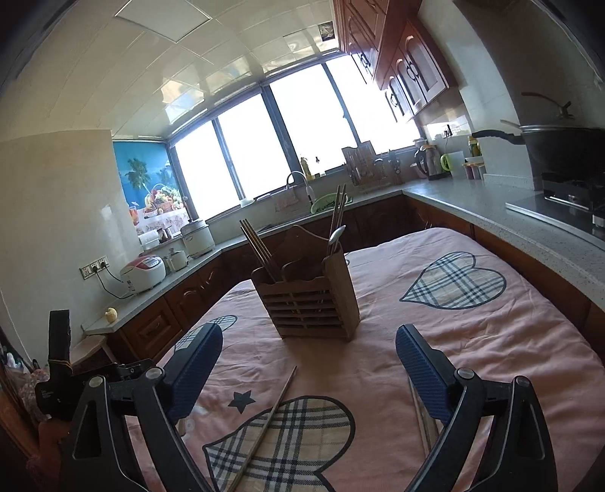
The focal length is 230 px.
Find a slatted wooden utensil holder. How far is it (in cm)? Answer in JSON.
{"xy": [318, 306], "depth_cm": 35.1}
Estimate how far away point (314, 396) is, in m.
0.264
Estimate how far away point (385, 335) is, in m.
0.329
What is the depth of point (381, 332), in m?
0.339
